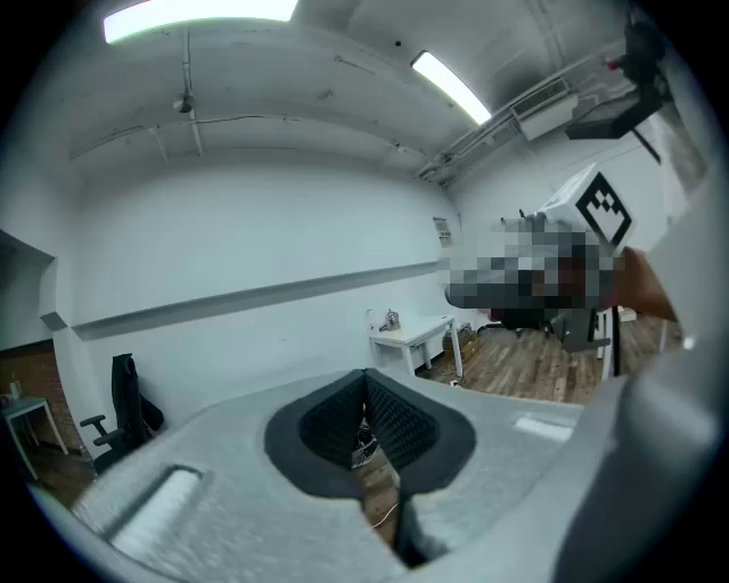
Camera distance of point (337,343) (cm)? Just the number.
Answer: 172.9
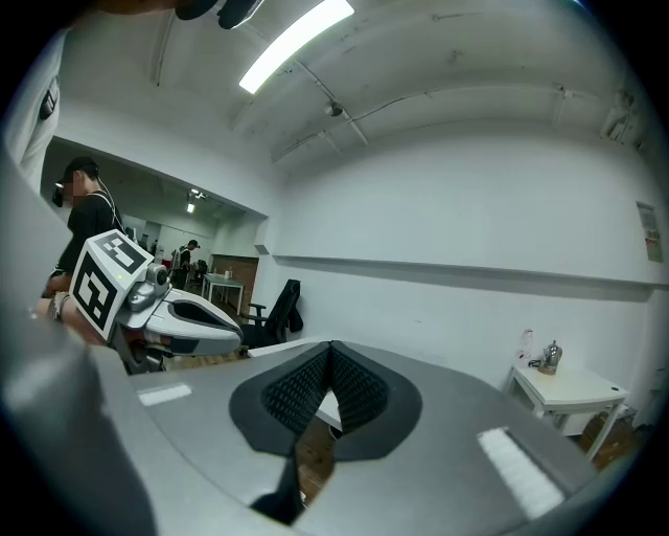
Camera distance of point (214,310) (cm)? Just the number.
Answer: 18.0
